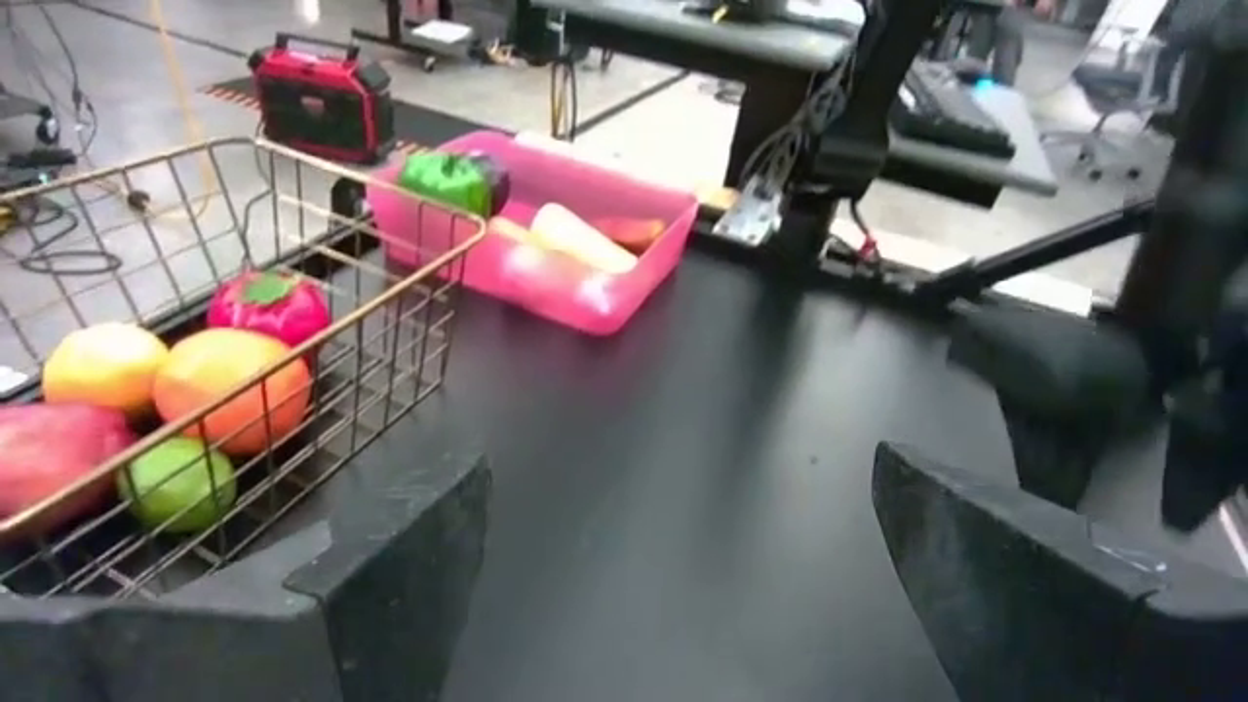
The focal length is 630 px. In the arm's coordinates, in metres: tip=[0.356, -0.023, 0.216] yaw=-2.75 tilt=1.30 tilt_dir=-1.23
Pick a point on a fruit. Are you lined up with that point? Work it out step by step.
Fruit: pixel (219, 359)
Going straight down, the gripper lands: below the picture
Error right in the picture ≈ -0.209 m
Error up in the picture ≈ 0.198 m
Picture right, in the arm's axes = (cos(yaw), sin(yaw)) = (cos(-2.75), sin(-2.75)) = (-0.924, -0.382)
Picture up, in the arm's axes = (-sin(yaw), cos(yaw)) = (0.382, -0.924)
Move = error right × picture right + error up × picture up = -0.209 × (-0.924, -0.382) + 0.198 × (0.382, -0.924) = (0.269, -0.103) m
Goal = tip + move = (0.356, -0.023) + (0.269, -0.103) = (0.625, -0.126) m
Distance to move = √(0.269² + (-0.103)²) = 0.288 m
Lined up (within 0.02 m)? 0.288 ≥ 0.02, so no
